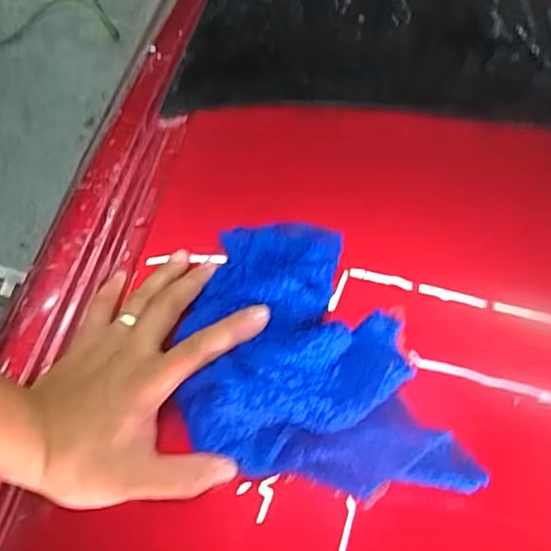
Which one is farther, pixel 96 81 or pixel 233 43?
pixel 96 81

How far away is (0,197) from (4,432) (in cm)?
212.2

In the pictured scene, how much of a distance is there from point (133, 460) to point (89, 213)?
0.726 feet

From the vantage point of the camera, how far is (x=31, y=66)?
7.667 feet

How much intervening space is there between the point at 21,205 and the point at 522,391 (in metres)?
1.870

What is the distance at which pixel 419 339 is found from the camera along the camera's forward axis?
39.82 inches

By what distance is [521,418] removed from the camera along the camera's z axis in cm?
102.4

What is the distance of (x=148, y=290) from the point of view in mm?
419

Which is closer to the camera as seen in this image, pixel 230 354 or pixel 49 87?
pixel 230 354

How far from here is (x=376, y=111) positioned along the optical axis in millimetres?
546

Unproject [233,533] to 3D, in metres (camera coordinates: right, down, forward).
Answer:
(-0.048, 0.297, 0.675)

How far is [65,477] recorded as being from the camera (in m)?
0.354

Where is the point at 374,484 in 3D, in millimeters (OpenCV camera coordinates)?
(62, 131, 368)

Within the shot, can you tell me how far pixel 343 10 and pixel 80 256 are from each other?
0.433 m

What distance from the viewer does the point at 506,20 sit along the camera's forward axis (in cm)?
68.2

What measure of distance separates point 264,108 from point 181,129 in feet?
0.265

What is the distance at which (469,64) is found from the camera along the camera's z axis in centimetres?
60.6

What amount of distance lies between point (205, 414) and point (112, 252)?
0.572ft

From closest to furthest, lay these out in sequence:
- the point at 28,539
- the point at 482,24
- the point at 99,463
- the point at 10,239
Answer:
the point at 99,463
the point at 28,539
the point at 482,24
the point at 10,239

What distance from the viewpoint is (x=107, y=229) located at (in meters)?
0.483

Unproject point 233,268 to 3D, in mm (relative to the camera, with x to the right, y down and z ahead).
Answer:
(-30, -5, 420)

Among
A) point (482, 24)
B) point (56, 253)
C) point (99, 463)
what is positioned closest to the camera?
point (99, 463)

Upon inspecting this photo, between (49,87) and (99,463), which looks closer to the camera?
(99,463)
